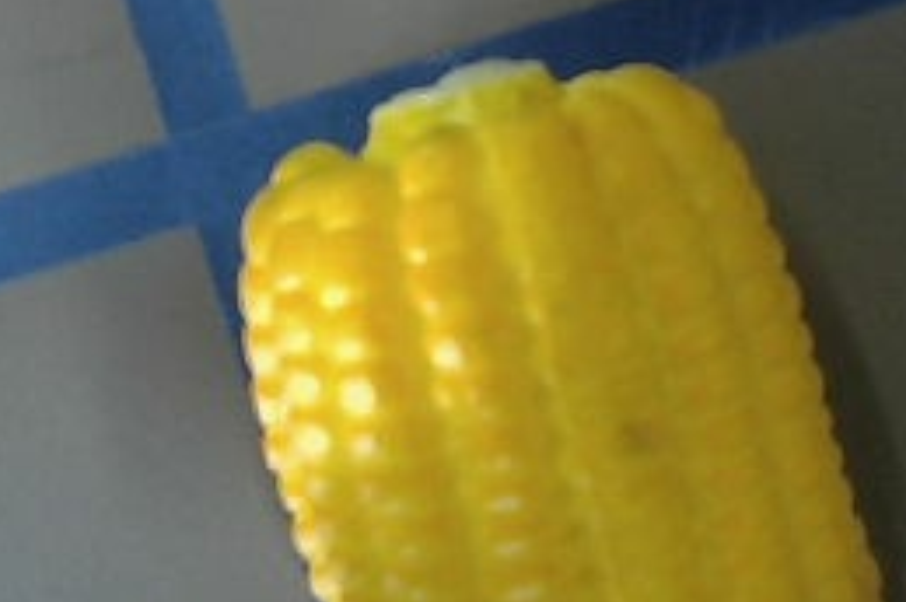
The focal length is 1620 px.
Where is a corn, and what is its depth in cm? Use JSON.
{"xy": [557, 463], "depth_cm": 13.4}
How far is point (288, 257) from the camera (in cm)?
14.1
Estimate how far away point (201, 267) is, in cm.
18.0
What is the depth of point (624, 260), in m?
0.136
